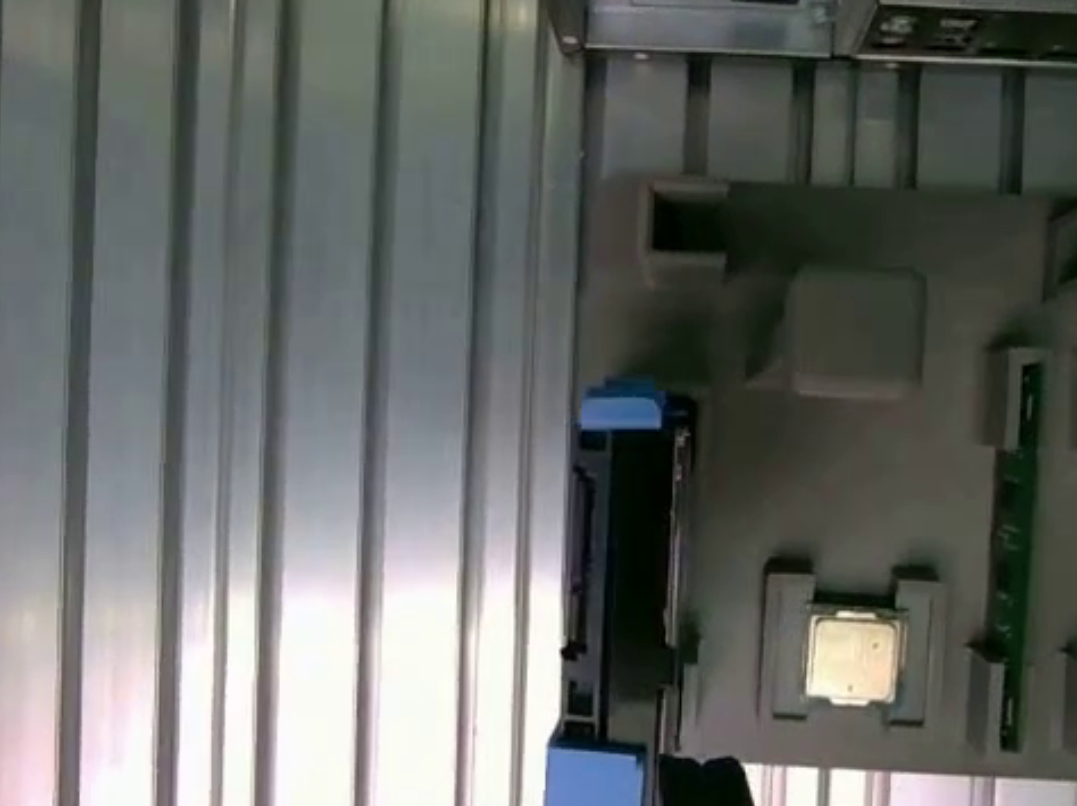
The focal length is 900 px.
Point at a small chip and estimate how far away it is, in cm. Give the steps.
Pixel: (853, 648)
Opposite edges: (807, 659), (900, 659)
Apparent size = 900 - 807 = 93 px
Real size ≈ 3.3 cm
Depth = focal length × real size / apparent size = 900 × 3.3 / 93 = 31.9 cm
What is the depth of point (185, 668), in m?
0.35
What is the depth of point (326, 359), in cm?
34.8
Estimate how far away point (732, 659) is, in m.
0.34
